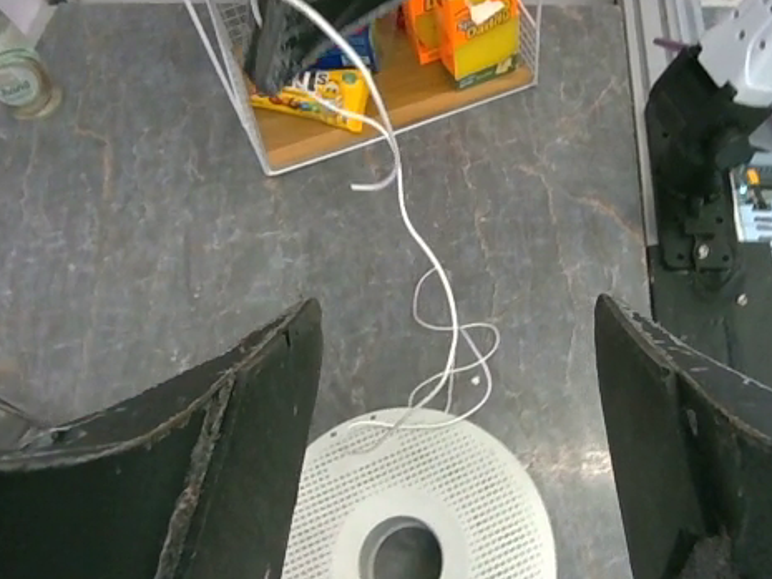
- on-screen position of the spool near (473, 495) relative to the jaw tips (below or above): below
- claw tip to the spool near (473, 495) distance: 32.6 cm
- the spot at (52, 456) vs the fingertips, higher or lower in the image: lower
